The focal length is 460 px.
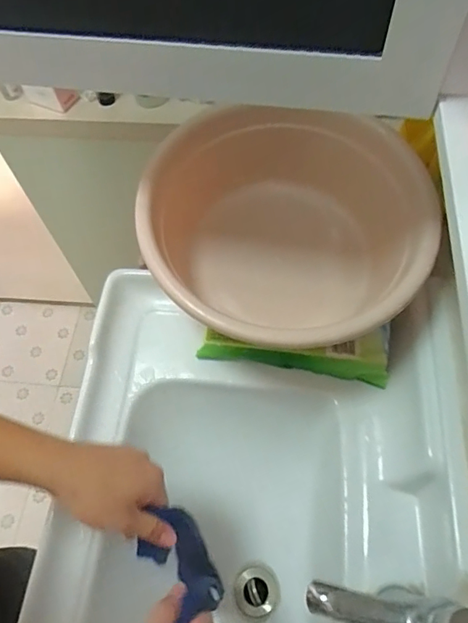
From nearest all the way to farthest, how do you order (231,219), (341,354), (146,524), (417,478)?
1. (146,524)
2. (417,478)
3. (341,354)
4. (231,219)

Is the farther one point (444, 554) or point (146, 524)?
point (444, 554)

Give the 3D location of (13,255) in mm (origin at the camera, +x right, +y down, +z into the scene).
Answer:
(-925, -237, 1930)

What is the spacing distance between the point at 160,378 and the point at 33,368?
3.372 feet

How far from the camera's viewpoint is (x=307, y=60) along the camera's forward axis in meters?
0.351

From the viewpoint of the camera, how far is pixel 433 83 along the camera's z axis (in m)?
0.352

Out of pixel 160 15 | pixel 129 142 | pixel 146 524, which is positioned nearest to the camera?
pixel 146 524

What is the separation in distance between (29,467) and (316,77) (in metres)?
0.392

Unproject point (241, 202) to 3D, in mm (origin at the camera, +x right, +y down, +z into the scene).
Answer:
(11, -162, 681)

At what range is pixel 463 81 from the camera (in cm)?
35.3

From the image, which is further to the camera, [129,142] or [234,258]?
[129,142]

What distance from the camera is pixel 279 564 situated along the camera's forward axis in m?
0.653

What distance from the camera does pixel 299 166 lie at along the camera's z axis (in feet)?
2.183

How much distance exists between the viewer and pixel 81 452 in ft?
1.330

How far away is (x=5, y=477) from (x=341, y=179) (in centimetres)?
55.8

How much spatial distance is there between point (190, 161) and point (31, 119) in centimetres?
39.9

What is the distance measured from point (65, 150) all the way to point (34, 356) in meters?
0.853

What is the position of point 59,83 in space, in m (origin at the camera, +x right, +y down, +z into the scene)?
(-0.159, -0.208, 0.419)

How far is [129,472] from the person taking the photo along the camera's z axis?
1.377ft

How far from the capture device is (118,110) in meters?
0.830

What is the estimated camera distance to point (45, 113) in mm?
827

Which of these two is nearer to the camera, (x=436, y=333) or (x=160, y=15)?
(x=160, y=15)

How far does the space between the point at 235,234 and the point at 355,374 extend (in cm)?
26.8
